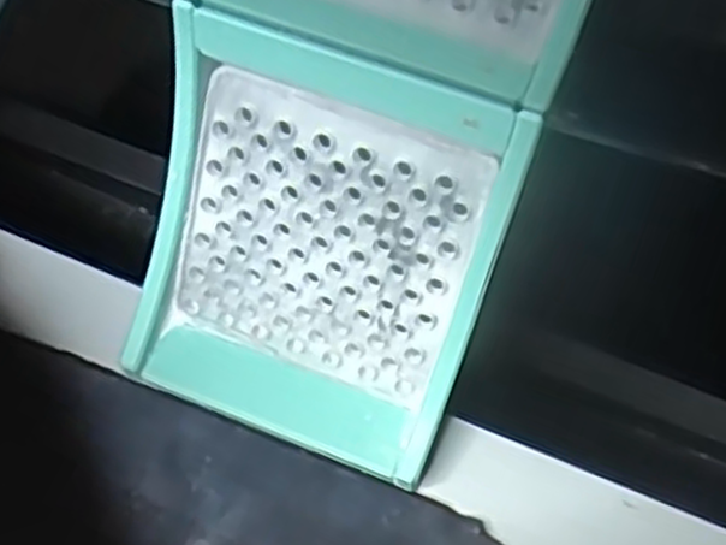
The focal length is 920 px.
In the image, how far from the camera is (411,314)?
0.665 ft

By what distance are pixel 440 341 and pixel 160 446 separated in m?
0.07

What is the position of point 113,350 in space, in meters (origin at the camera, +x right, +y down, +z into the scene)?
(-0.066, 0.021, 0.242)

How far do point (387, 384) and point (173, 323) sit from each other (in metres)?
0.05

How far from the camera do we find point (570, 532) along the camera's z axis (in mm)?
208

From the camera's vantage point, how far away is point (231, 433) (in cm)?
21.4

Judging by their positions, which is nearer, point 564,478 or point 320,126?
point 320,126

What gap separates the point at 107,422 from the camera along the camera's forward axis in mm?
215

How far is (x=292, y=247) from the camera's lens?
205 mm

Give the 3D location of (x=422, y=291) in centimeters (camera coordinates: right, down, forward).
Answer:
(1.3, 0.4, 20.0)

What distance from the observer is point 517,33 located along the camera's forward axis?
185 mm

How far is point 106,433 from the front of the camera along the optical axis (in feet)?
0.70

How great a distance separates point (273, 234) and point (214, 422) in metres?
0.05

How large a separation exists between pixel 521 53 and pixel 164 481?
122 mm

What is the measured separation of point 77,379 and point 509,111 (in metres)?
0.12

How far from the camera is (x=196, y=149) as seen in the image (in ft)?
0.66

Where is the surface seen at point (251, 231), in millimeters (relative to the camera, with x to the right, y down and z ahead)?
(-25, -9, 207)

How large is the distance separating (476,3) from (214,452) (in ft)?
0.38

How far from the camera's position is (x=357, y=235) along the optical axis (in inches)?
7.82

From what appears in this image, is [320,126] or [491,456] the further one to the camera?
[491,456]
